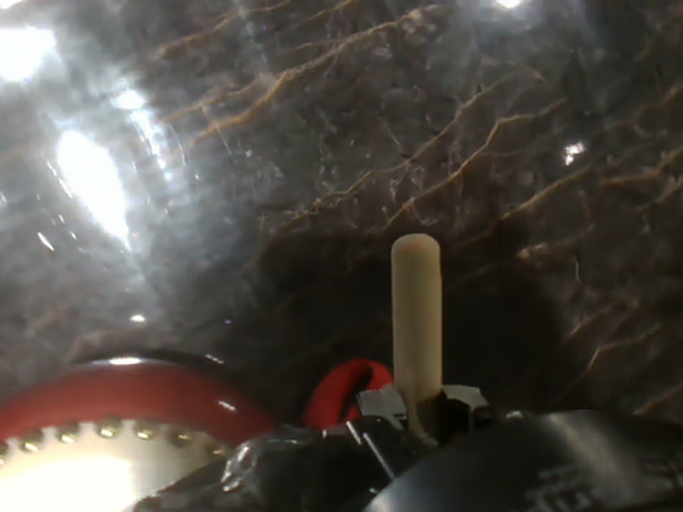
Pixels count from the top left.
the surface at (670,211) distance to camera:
400 mm
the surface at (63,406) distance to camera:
241 mm
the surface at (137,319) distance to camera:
333 mm
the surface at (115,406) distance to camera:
241 mm
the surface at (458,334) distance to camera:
375 mm
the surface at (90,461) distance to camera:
226 mm
